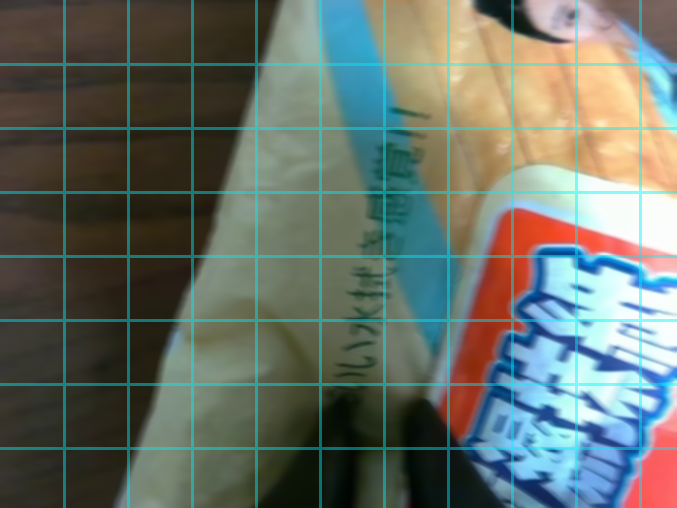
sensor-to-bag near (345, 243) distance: 3.2 inches
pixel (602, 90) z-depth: 2.8 inches
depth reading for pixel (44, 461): 4.1 inches
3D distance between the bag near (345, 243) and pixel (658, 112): 2.1 inches
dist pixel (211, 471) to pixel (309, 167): 2.3 inches
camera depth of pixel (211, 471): 3.5 inches
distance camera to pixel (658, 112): 2.8 inches
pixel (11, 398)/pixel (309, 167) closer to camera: pixel (309, 167)
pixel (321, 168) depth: 3.1 inches
